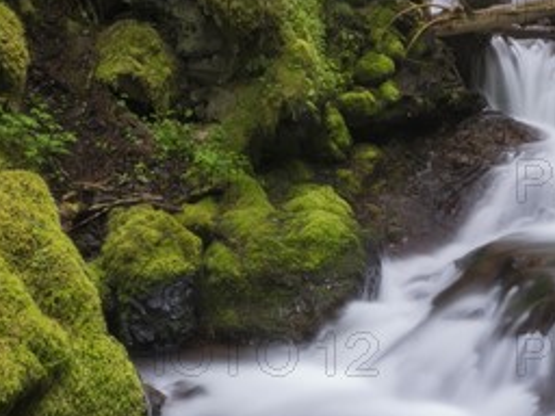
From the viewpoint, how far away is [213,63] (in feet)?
29.2

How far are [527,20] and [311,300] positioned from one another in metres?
6.87

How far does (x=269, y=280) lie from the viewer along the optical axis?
7.28m

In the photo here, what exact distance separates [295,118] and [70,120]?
234 centimetres

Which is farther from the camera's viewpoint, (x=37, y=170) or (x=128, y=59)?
(x=128, y=59)

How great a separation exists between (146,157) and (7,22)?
5.66ft

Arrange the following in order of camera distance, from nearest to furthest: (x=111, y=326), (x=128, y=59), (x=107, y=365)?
(x=107, y=365) < (x=111, y=326) < (x=128, y=59)

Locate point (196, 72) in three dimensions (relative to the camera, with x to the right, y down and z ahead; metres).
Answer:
(-0.88, -1.47, 8.90)

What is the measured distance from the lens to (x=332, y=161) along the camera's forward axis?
31.1ft

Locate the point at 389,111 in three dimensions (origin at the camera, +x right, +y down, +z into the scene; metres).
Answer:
(1.41, -1.21, 10.22)

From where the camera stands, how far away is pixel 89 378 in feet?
11.1

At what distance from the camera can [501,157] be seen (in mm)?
10334

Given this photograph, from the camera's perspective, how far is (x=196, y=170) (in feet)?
26.5

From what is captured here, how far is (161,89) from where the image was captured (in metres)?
8.49

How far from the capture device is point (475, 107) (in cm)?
1108

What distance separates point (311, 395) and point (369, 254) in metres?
2.08

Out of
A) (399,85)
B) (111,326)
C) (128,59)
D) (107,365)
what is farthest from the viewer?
(399,85)

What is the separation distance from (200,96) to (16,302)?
19.1ft

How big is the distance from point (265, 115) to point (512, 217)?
320cm

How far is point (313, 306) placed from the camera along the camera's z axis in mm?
7258

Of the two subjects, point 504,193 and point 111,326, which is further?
point 504,193

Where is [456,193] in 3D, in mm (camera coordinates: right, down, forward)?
(2156, -166, 9720)

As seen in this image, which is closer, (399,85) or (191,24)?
(191,24)
